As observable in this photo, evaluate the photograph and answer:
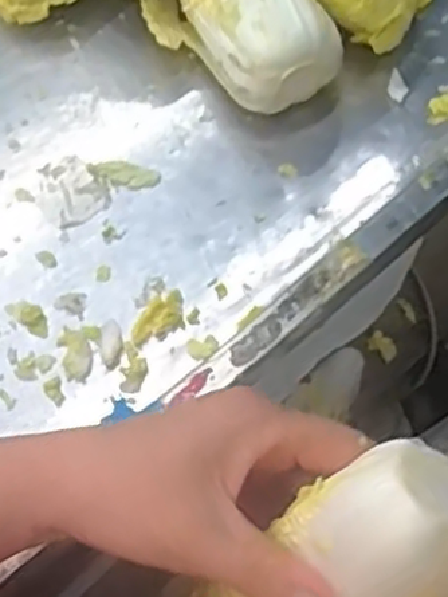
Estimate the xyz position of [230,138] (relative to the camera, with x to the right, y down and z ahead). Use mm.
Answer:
(4, -104, 585)

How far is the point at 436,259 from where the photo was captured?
3.838 ft

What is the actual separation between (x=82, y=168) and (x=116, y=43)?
0.10 meters

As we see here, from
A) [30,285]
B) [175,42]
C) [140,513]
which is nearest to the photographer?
[140,513]

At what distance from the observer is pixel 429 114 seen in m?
0.58

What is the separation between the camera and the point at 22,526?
320 mm

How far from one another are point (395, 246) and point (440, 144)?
0.09m

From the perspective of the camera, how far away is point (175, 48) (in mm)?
600

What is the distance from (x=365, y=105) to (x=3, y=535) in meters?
0.38

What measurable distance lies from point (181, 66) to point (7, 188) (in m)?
0.14

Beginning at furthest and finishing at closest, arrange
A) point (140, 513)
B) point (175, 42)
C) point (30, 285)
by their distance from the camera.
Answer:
point (175, 42) > point (30, 285) > point (140, 513)

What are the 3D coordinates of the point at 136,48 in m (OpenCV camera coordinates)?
(-0.060, -0.169, 0.609)

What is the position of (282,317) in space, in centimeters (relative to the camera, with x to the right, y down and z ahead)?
(3.2, 1.1, 49.6)

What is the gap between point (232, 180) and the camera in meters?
0.57

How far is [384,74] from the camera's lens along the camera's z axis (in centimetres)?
60.4

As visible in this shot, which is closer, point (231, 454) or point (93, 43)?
point (231, 454)

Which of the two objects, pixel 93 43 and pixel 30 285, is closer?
pixel 30 285

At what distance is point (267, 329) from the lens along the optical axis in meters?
0.49

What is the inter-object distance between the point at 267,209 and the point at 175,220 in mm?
58

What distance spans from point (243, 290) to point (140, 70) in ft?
0.58

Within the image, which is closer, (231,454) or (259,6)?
(231,454)

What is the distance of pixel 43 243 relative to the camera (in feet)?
1.80

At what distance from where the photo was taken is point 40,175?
575mm
